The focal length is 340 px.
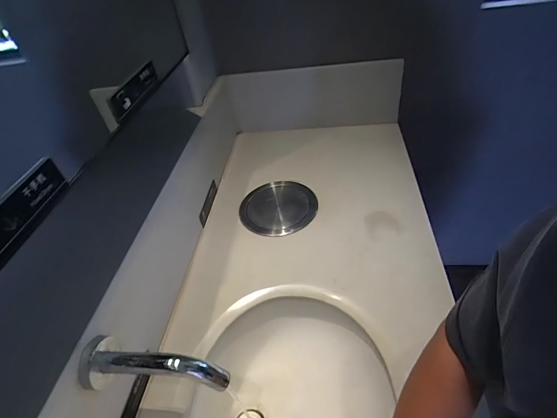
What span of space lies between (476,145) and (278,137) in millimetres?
728

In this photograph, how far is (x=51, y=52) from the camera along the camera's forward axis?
1052 mm

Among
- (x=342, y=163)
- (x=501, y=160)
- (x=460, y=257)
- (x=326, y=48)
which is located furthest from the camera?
(x=460, y=257)

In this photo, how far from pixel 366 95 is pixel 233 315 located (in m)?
0.83

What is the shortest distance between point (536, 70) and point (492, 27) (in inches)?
9.94

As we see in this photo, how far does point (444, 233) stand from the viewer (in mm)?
1376

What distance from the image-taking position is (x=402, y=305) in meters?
0.64

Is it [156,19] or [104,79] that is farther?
[104,79]

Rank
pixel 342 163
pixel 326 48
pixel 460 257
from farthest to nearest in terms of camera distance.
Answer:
pixel 460 257, pixel 342 163, pixel 326 48

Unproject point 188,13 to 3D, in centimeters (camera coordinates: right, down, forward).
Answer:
(-23.0, -49.5, 86.1)

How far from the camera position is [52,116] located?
4.160 ft

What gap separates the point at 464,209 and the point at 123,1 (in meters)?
1.35

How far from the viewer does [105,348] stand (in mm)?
465

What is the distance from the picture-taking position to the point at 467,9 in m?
0.85

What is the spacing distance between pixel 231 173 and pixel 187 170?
0.18 m

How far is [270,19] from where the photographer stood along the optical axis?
0.76m

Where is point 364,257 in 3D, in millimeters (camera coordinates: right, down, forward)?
(181, 101, 708)

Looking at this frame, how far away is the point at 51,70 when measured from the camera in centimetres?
109.7

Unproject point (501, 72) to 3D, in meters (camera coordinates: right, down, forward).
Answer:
(0.676, -0.415, 1.029)

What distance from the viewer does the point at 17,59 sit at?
3.461 ft

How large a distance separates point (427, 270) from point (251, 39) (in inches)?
27.01

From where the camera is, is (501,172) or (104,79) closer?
(104,79)
